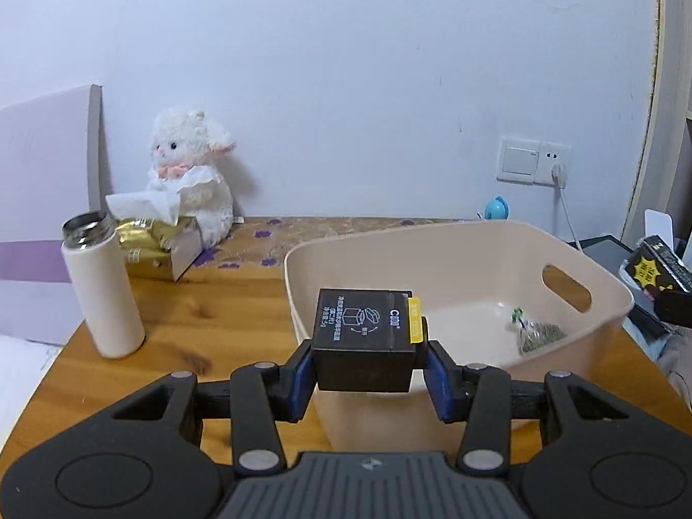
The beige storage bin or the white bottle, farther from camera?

the beige storage bin

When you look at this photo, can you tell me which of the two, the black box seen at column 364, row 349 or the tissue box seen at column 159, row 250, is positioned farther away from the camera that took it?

the tissue box

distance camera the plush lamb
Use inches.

20.7 inches

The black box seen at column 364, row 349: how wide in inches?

1.4 inches

